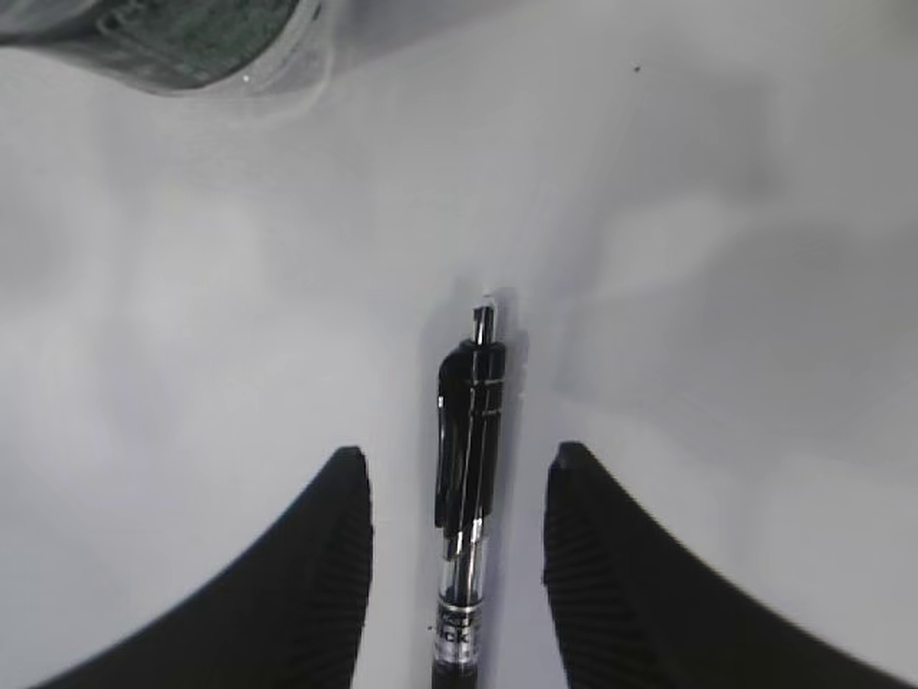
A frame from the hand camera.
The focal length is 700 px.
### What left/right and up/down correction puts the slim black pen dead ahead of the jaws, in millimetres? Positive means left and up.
[-5, -40]

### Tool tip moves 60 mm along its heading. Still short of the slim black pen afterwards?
No.

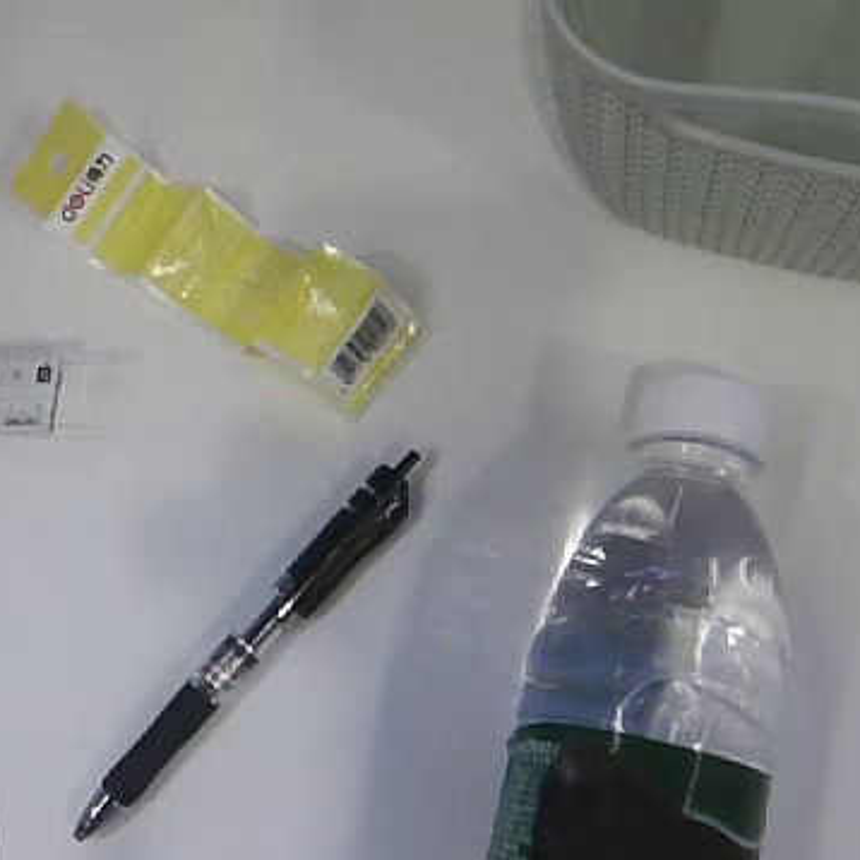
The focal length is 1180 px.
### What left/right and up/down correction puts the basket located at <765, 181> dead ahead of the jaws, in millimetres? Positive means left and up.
[-126, 32]

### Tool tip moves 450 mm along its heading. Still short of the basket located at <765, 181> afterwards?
No.

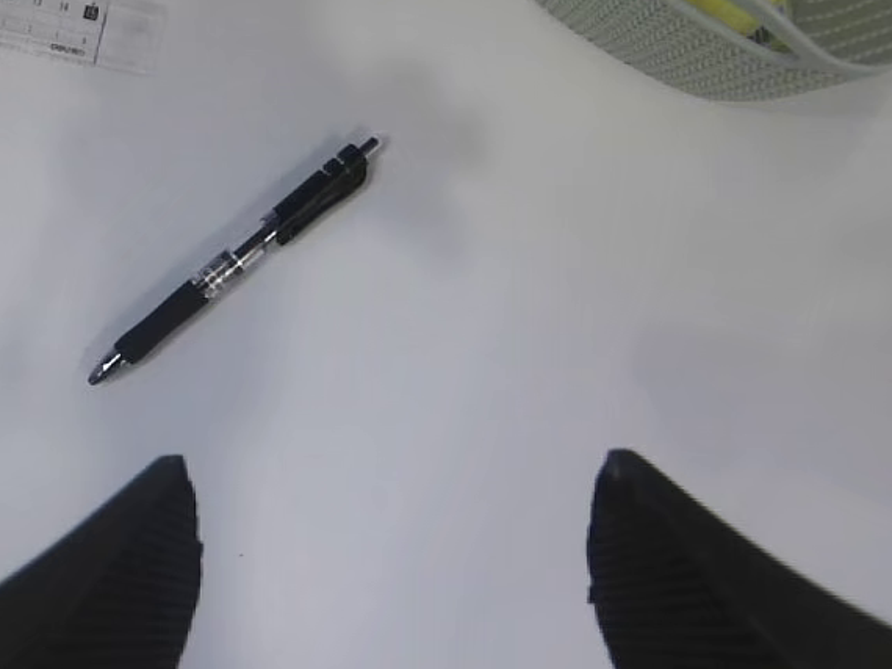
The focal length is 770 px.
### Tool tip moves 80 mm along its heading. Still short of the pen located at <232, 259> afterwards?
Yes.

